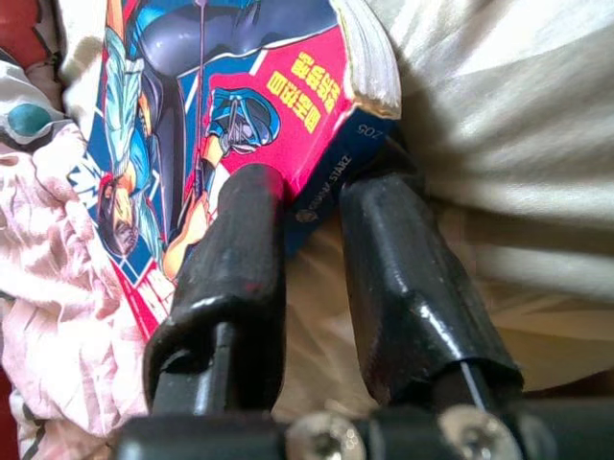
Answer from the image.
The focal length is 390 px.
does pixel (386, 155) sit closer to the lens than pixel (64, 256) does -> Yep
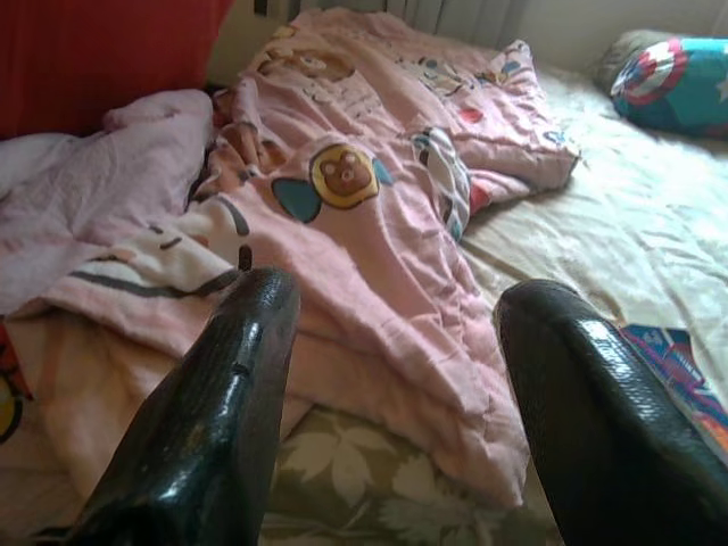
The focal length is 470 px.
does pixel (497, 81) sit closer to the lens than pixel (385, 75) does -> Nope
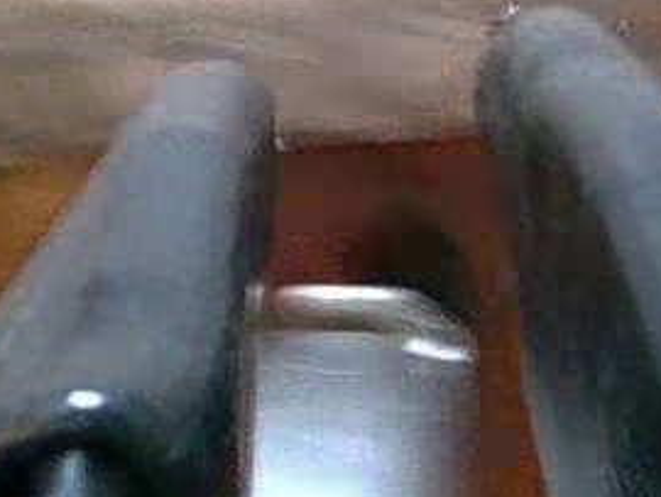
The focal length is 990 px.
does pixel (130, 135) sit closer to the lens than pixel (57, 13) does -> Yep
